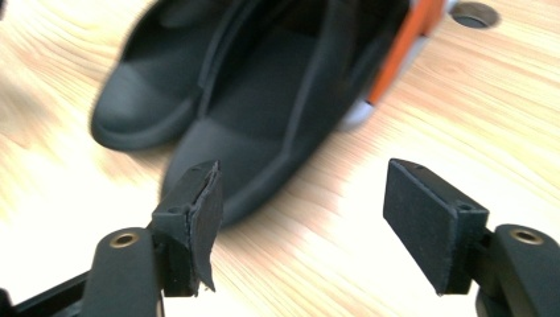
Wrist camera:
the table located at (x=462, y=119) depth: 23.5 cm
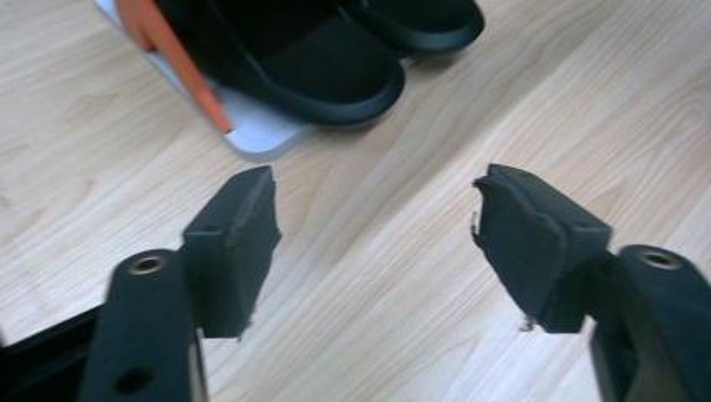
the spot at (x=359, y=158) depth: 24.6 cm
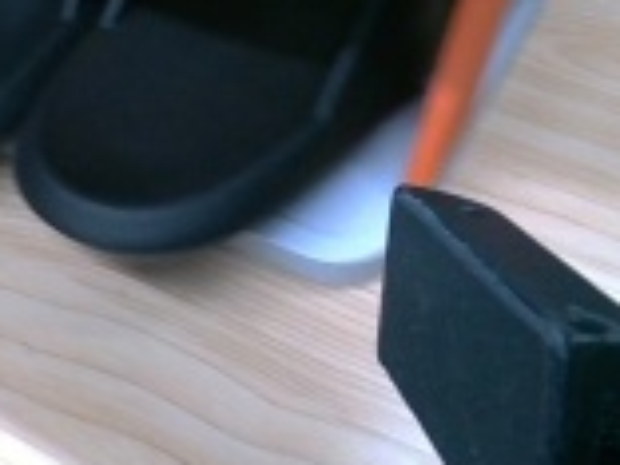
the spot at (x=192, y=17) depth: 26.5 cm
